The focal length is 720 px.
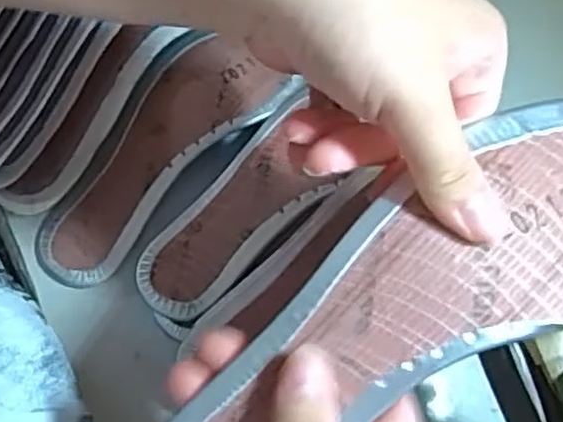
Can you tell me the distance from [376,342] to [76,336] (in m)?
0.237

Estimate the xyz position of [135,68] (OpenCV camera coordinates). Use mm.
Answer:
(-90, -87, 446)

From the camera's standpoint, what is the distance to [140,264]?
0.428 m

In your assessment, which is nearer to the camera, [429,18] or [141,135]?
[429,18]

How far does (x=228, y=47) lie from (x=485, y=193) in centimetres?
24.9

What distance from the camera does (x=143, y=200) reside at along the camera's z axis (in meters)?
0.439

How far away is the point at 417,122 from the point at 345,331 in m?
0.077

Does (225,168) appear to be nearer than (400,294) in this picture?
No

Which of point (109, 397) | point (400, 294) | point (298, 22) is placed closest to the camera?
point (298, 22)

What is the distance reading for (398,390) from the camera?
0.252 metres

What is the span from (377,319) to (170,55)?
25.3 cm

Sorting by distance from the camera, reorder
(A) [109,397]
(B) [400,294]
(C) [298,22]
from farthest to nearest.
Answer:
(A) [109,397], (B) [400,294], (C) [298,22]

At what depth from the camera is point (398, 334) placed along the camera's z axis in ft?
0.828

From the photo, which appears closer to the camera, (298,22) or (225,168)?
(298,22)

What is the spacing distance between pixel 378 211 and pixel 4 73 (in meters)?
0.276

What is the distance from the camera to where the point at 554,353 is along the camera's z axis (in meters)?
0.257

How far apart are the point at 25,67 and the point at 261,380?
0.270 metres

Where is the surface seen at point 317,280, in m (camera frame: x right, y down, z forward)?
(0.013, 0.025, 0.263)

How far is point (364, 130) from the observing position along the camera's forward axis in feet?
0.883

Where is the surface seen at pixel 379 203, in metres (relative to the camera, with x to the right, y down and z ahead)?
(0.035, -0.002, 0.262)

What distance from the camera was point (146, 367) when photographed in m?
0.422

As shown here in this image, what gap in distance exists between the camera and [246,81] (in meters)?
0.451

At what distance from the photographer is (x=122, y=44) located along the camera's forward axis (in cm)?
44.3
